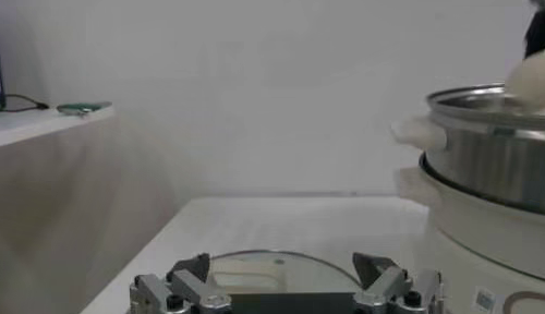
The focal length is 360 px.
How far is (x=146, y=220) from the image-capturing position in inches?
32.66

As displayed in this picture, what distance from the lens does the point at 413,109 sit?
0.676 m

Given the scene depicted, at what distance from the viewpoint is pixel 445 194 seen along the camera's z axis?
0.348 meters

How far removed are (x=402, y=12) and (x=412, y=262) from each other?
42.2 cm

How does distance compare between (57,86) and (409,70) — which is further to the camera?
(57,86)

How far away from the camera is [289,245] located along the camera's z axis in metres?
0.545

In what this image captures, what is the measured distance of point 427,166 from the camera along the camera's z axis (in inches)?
15.29

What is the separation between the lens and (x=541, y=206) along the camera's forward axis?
270 mm

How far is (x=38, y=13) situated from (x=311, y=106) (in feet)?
1.983

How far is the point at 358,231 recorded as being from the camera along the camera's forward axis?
0.574m

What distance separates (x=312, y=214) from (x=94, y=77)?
1.781 ft

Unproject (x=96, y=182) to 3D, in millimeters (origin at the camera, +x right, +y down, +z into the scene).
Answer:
(-414, 61, 827)

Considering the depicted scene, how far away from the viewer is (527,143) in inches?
10.69

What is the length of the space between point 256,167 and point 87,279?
56.0cm

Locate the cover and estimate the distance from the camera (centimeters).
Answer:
(261, 264), 37.6 centimeters

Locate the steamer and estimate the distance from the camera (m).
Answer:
[522, 157], 0.275 m

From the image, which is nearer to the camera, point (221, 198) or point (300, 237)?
point (300, 237)

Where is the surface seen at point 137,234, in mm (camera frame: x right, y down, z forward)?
(-324, 188, 844)

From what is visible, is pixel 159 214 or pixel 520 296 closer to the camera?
pixel 520 296
